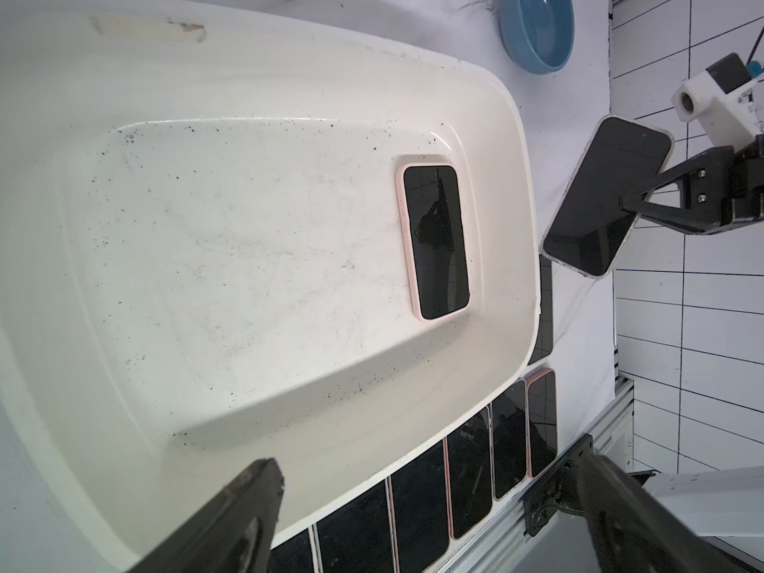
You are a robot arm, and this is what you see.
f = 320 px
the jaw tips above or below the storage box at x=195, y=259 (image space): Below.
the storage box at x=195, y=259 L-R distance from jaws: Left: 15.3cm.
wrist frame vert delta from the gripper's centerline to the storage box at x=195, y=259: Up: 0.4cm.
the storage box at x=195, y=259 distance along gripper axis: 14.3cm.
